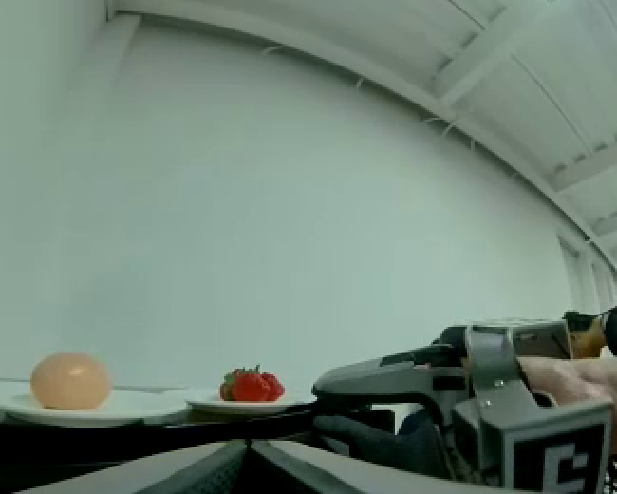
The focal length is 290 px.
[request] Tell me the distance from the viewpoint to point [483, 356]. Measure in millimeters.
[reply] 161 mm.
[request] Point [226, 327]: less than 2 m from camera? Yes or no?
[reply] Yes.
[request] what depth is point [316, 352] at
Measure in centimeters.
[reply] 99.6 cm.
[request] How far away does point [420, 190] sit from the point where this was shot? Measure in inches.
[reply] 62.5 in.
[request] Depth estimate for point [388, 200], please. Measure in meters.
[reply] 1.436 m.
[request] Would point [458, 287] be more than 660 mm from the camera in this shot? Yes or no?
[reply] Yes.
